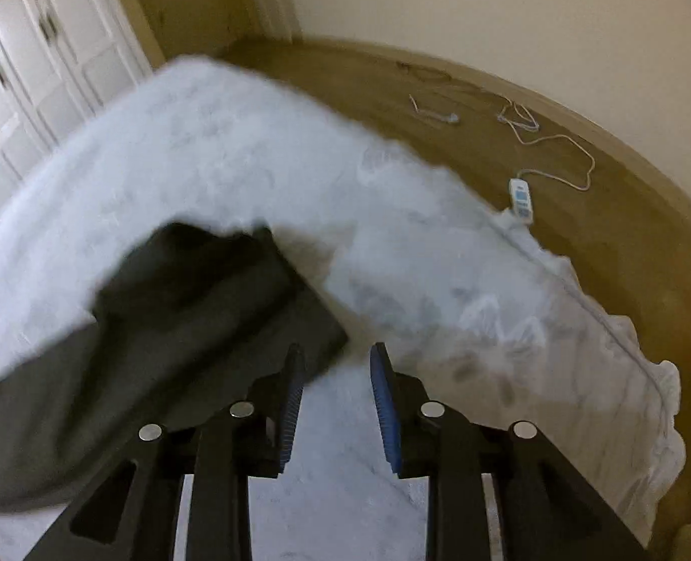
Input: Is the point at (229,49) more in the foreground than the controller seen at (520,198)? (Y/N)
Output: N
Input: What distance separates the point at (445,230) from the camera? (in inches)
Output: 7.0in
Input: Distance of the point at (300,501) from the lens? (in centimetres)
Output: 11.2cm
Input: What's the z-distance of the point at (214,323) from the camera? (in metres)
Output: 0.150m
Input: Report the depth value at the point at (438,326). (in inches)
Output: 5.8in
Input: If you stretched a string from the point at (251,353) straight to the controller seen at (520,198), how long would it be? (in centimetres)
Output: 88.0cm
